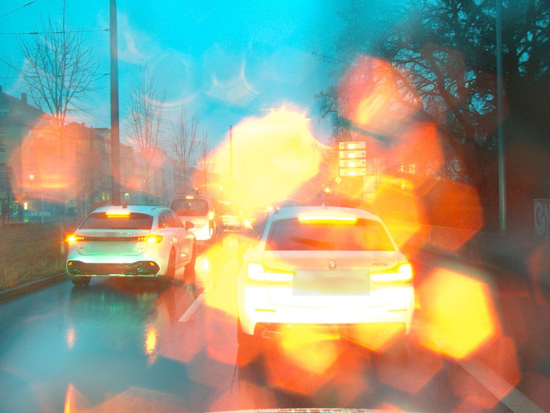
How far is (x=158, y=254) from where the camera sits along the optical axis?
385 inches

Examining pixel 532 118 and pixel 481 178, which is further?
pixel 481 178

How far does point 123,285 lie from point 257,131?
15.2ft

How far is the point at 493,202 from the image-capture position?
15923 millimetres

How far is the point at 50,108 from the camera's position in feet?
49.4

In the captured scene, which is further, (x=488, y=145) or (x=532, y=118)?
(x=488, y=145)

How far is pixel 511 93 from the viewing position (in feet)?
48.2

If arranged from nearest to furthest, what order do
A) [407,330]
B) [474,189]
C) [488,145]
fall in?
[407,330] → [488,145] → [474,189]

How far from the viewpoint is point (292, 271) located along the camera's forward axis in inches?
203

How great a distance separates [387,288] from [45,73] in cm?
1281

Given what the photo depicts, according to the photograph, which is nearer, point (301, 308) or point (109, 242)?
point (301, 308)

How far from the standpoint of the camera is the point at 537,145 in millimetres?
14533

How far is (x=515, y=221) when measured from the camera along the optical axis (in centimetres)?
1489

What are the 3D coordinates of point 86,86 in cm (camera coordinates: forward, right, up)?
(1524, -513, 309)

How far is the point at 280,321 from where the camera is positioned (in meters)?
5.08

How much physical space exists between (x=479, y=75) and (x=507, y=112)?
4.14ft

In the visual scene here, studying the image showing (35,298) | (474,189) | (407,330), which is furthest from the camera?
(474,189)

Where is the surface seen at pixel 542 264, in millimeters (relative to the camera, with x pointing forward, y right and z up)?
(9856, 4818, -1000)

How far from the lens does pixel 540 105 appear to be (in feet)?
39.5

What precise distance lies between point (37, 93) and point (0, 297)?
26.4 ft

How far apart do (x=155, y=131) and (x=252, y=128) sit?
20446 mm

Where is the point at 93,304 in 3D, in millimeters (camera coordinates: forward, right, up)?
(9488, -3067, -1575)

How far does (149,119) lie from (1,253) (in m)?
9.93
